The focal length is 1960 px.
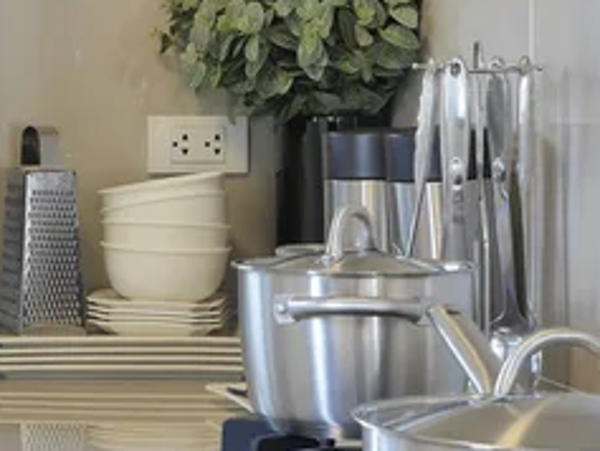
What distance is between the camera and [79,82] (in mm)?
2420

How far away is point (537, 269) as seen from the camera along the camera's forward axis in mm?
1799

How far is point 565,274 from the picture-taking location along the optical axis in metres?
1.75

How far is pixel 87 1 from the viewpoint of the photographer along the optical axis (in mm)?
2422

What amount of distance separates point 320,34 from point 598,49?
574 millimetres

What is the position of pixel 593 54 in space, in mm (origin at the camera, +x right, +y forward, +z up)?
(247, 1688, 144)

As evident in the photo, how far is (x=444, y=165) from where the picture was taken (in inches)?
66.4

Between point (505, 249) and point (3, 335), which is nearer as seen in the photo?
point (505, 249)

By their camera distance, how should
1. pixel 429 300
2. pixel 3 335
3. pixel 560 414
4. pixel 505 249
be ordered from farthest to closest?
1. pixel 3 335
2. pixel 505 249
3. pixel 429 300
4. pixel 560 414

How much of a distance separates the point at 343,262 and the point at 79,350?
0.81 metres

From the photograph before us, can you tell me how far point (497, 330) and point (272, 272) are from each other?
1.18 feet

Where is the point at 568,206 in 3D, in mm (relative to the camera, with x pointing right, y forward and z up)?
(234, 1745, 16)

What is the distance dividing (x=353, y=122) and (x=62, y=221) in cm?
37

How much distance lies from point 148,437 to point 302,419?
42 cm

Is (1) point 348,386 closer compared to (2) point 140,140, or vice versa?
(1) point 348,386

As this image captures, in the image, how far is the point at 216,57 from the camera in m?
2.27

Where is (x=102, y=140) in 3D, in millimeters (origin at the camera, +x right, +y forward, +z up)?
(-245, 2423, 106)

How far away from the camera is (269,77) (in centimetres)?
226

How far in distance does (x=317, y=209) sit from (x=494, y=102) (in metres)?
0.63

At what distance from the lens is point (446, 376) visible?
133cm

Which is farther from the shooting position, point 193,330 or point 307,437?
point 193,330

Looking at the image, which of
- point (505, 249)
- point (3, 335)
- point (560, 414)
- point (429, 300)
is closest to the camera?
point (560, 414)

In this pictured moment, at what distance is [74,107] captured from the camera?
7.93 feet
